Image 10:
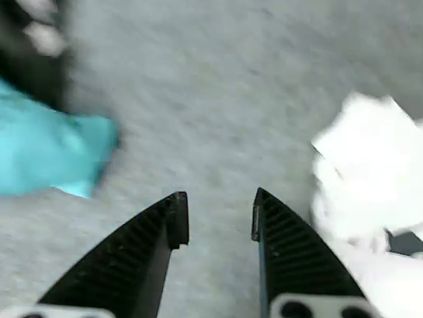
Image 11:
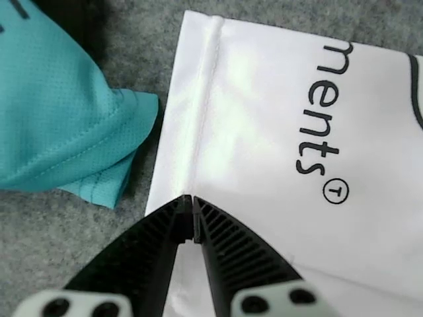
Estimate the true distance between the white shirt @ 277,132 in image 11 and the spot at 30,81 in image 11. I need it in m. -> Close to 0.101 m.
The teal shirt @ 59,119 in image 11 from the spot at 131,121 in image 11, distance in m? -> Around 0.026 m, point to point.
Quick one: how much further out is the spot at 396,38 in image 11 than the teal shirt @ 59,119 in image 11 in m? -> Something like 0.027 m.
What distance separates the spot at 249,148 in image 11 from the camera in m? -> 0.139 m.
